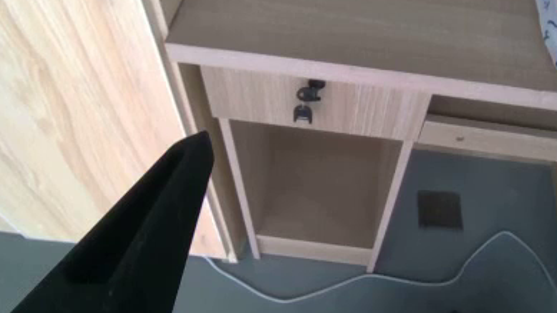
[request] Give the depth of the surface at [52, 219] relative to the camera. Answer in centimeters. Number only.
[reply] 96.6
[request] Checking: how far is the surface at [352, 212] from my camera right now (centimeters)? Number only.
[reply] 101.2
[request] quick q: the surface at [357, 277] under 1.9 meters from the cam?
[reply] Yes.
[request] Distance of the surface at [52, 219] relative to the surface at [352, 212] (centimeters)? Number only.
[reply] 59.9
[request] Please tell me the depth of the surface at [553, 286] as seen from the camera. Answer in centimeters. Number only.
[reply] 99.9
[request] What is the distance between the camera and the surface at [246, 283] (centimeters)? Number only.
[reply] 106.9
